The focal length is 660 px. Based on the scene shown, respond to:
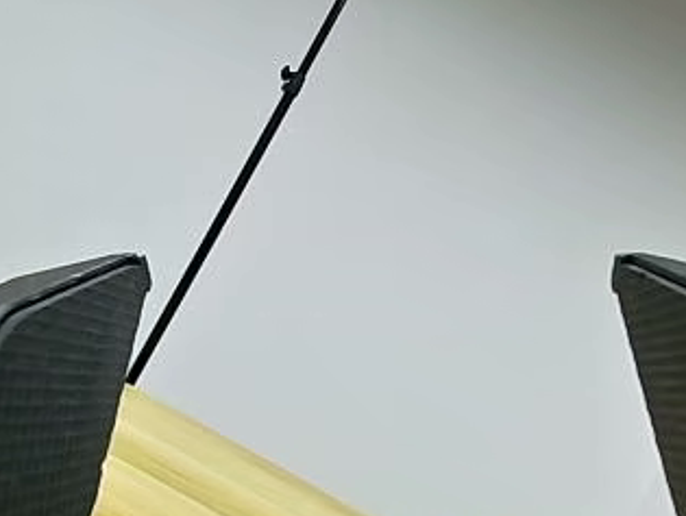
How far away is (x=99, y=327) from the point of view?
90 mm

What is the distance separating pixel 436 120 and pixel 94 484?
1502 millimetres

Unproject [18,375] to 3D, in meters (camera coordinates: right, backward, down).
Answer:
(-0.033, -0.071, 0.012)

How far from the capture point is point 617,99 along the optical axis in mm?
1507

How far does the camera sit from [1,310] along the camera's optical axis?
72mm

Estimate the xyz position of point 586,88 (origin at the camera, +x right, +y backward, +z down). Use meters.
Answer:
(0.577, -1.510, -0.402)

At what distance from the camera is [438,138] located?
1.53 meters

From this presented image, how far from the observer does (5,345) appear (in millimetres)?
69

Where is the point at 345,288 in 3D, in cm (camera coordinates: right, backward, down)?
(0.7, -155.2, 7.1)

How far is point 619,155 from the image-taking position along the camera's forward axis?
1.51 metres

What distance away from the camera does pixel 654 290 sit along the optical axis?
3.30 inches

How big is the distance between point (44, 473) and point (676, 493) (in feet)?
0.25

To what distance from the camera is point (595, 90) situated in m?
1.51

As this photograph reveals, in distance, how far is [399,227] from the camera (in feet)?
5.06

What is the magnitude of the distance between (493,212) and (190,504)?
3.541 ft
